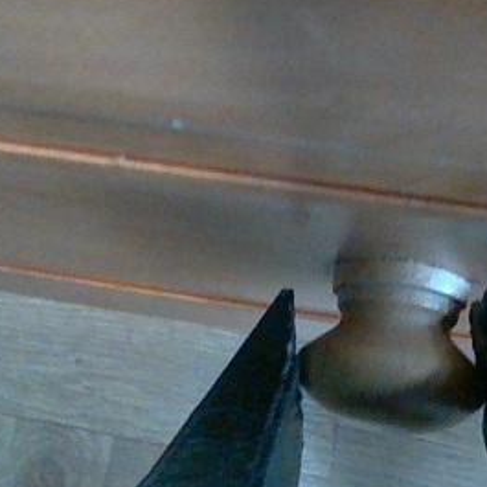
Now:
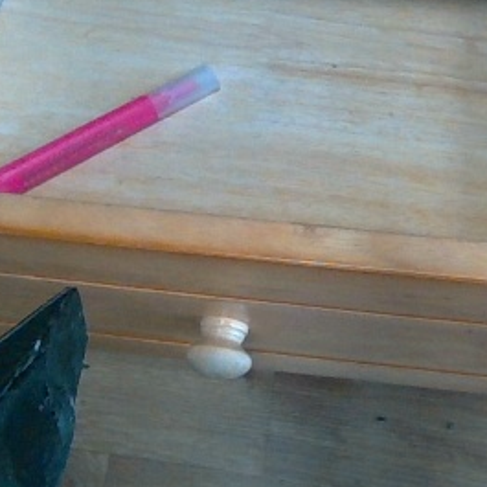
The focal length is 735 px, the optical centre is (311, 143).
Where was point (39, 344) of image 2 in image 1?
on the gripper
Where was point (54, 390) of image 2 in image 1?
on the gripper
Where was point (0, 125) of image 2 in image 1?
out of view
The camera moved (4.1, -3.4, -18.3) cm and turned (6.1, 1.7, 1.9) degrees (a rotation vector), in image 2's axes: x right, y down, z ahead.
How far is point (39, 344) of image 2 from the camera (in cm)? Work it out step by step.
Same point in image 1: it moves with the camera, so can't triangulate
Depth by eye ~ 8.4 cm
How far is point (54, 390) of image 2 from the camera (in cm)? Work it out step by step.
Same point in image 1: it moves with the camera, so can't triangulate
Depth by eye ~ 8.8 cm
